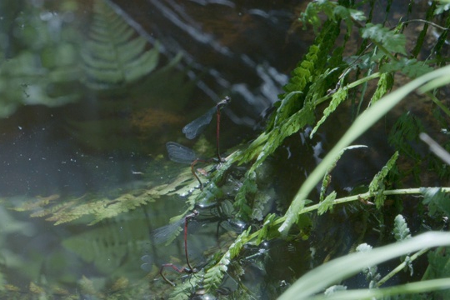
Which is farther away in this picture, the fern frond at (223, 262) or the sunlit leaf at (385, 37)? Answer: the fern frond
